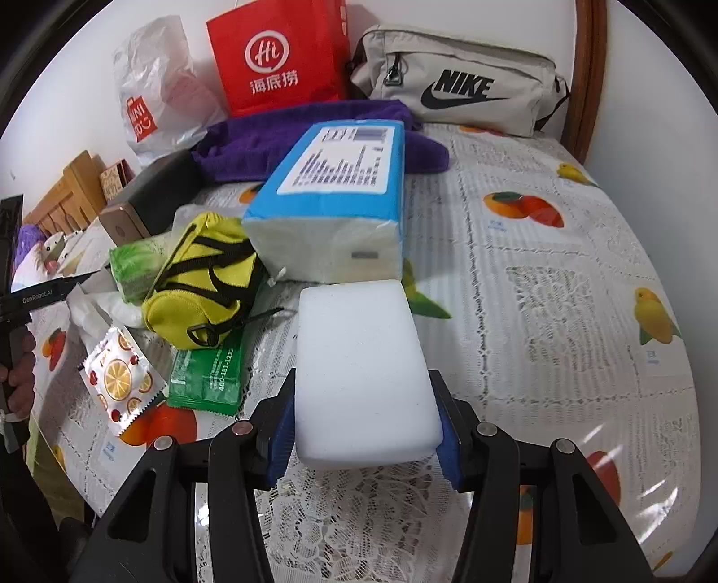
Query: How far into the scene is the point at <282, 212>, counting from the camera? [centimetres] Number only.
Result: 13.8
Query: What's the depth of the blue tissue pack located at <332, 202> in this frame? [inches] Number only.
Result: 5.4
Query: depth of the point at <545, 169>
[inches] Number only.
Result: 10.9
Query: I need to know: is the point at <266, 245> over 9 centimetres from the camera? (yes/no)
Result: yes
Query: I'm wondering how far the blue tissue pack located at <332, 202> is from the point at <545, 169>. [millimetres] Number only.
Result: 315
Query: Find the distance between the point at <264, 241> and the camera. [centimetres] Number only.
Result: 15.3
